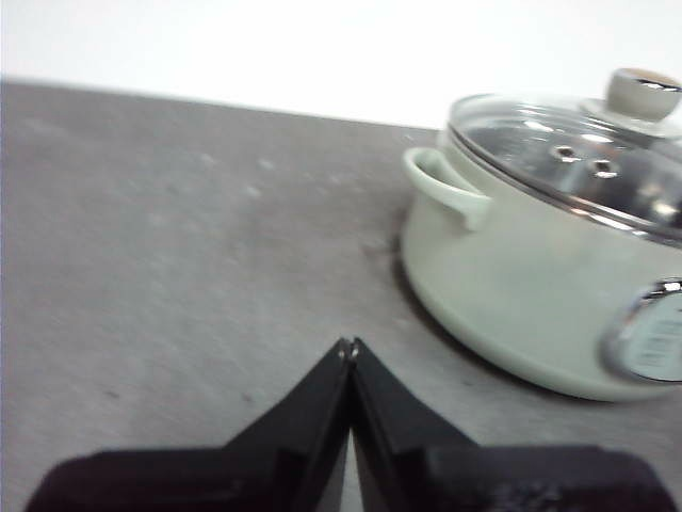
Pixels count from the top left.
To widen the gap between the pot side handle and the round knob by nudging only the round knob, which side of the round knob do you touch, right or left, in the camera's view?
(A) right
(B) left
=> B
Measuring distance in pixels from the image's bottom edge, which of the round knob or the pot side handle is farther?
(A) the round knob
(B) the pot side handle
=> A
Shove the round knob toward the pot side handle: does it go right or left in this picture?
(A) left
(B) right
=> A
